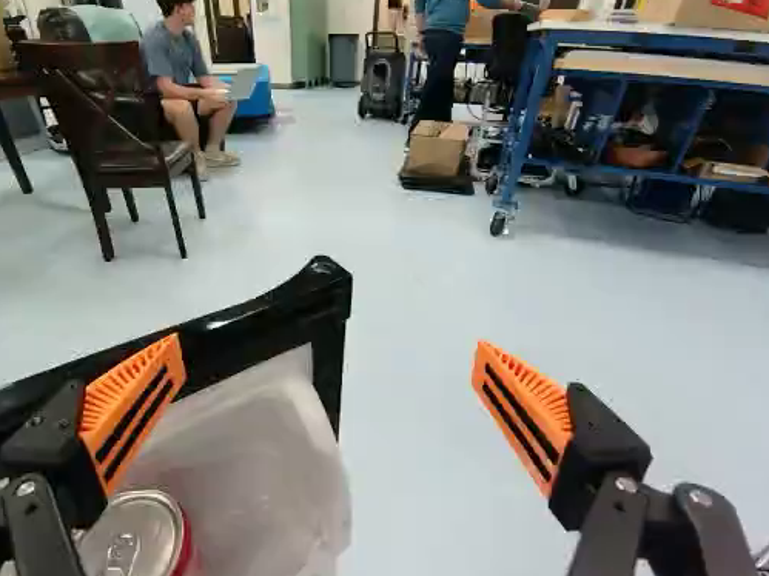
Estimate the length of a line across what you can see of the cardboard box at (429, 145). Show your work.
Physical span ≈ 38.3 cm
Opposite edges: (410, 142), (463, 152)
Span in the image = √((463 - 410)² + (152 - 142)²) = 54 px
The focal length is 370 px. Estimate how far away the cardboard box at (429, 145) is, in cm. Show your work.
Depth = focal length × physical span / span in the image = 370 × 38.3 / 54 = 262.4 cm
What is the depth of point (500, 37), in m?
3.240
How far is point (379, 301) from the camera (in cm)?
150.2
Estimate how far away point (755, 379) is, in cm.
117.4
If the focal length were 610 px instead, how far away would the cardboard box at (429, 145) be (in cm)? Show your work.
Depth = focal length × physical span / span in the image = 610 × 38.3 / 54 = 432.6 cm
